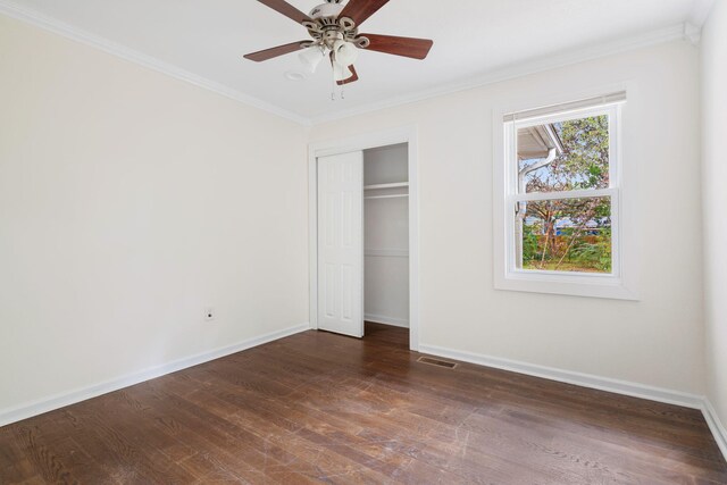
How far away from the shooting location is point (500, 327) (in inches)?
124

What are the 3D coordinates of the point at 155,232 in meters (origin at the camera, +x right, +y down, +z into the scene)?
(-1.72, -0.08, 2.95)

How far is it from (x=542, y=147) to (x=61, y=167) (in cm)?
365

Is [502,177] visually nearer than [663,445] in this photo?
No

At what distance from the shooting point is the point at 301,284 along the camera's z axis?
4355 mm

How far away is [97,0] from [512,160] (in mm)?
3175

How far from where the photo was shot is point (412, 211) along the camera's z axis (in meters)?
3.60

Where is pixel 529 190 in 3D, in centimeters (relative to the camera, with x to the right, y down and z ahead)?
(143, -45, 308)

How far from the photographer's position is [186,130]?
3166 millimetres

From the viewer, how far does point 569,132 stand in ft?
9.58

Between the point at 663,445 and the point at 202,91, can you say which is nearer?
the point at 663,445

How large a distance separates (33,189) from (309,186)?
2578mm

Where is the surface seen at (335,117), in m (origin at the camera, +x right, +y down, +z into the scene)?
(-0.32, -1.45, 4.15)

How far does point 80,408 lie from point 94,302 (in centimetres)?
71

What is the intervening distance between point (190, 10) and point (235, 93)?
50.5 inches

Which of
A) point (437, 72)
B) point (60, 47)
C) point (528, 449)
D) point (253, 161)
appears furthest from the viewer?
point (253, 161)

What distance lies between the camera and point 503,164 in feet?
10.2

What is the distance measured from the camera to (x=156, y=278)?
297 cm

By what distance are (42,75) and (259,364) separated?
8.75ft

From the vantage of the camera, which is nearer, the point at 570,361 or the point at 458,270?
the point at 570,361

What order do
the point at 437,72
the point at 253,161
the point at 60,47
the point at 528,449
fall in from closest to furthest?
the point at 528,449 < the point at 60,47 < the point at 437,72 < the point at 253,161

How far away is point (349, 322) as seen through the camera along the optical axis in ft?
13.7

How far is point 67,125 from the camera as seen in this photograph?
8.12 feet
